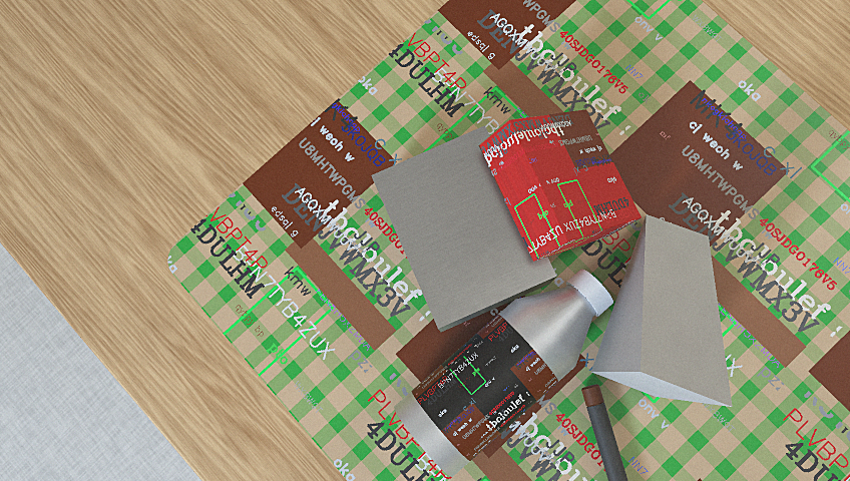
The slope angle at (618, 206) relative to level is 40 degrees.
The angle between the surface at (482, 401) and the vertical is 80 degrees.
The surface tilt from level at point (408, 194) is 0 degrees.
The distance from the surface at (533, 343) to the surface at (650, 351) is 0.091 m.
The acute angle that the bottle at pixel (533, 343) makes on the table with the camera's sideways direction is 41 degrees.
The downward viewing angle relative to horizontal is 79 degrees.
